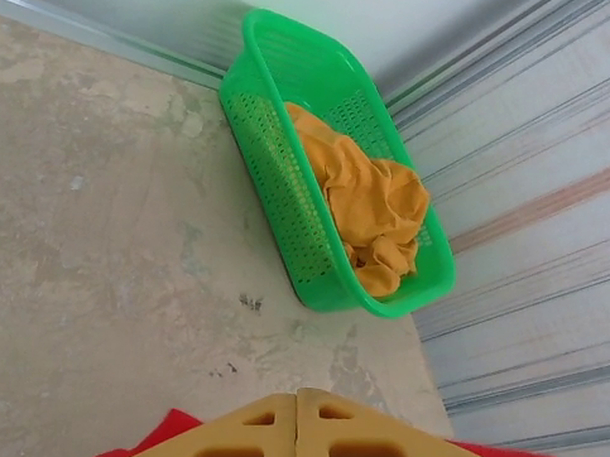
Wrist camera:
The camera sees the surface at (11, 181) at a depth of 35.7 cm.
The distance between the lens and the surface at (368, 337) is 62.0 cm.
Between the surface at (462, 245) and the surface at (3, 75), the one more in the foreground is the surface at (3, 75).
The distance between the lens and the surface at (510, 193) is 72.3 cm.
The distance between the lens and the surface at (600, 92) is 65.9 cm.
